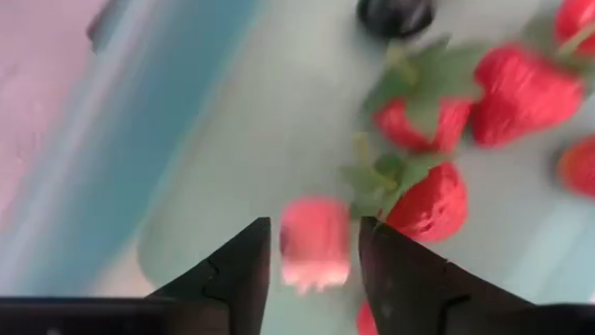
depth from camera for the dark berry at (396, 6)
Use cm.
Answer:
The distance from the camera to the dark berry at (396, 6) is 12.0 cm.
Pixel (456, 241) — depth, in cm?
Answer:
Looking through the camera, pixel (456, 241) is about 14.0 cm away.
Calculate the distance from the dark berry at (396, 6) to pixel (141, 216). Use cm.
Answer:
Measured point to point, the dark berry at (396, 6) and pixel (141, 216) are 12.8 cm apart.
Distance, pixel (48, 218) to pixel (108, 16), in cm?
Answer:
The actual distance between pixel (48, 218) and pixel (108, 16) is close to 9.0 cm.
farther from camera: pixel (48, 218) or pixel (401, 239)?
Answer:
When pixel (48, 218) and pixel (401, 239) are compared by camera distance, the farther is pixel (48, 218).
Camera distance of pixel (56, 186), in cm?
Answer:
The depth of pixel (56, 186) is 14.2 cm.
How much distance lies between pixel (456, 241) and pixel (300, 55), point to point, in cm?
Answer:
Pixel (456, 241) and pixel (300, 55) sit about 9.9 cm from each other.
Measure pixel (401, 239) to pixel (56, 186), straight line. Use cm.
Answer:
As the crow flies, pixel (401, 239) to pixel (56, 186) is 14.1 cm.
